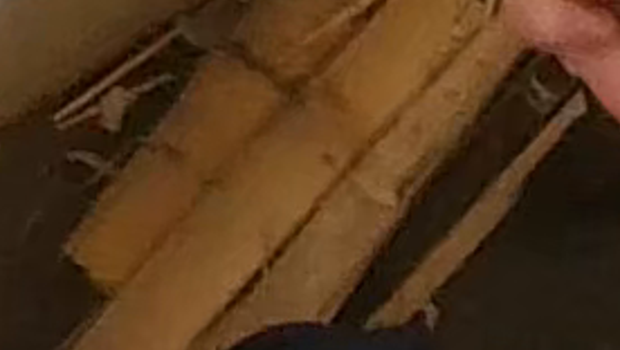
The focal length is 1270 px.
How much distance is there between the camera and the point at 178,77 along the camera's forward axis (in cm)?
99.9

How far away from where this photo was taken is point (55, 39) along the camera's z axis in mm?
975

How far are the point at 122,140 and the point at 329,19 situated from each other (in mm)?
200

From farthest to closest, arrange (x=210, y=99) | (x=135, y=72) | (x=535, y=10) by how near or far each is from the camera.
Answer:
(x=135, y=72)
(x=210, y=99)
(x=535, y=10)

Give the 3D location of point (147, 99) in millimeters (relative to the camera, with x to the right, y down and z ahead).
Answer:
(-128, -59, 989)

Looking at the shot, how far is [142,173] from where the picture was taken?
2.934 feet

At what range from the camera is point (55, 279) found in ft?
3.190

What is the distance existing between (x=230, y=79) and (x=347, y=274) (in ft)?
0.537

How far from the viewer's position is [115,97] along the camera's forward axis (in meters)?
0.992

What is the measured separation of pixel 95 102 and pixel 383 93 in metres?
0.234

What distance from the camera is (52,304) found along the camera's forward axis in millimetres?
970

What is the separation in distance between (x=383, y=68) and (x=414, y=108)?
1.47 inches

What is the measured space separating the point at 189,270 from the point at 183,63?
0.194m

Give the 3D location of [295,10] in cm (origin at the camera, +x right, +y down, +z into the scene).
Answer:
(-1.1, -11.8, 90.6)

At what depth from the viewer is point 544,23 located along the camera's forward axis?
1.139 feet

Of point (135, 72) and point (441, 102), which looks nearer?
point (441, 102)

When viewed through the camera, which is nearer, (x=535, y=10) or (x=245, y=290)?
(x=535, y=10)

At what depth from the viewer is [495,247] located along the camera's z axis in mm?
998

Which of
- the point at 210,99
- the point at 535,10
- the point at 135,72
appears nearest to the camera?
the point at 535,10

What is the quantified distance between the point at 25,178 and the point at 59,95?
0.070m

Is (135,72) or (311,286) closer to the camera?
(311,286)

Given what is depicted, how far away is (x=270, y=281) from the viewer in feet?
2.957

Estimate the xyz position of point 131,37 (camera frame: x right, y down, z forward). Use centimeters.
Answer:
(-14.1, -10.9, 99.3)
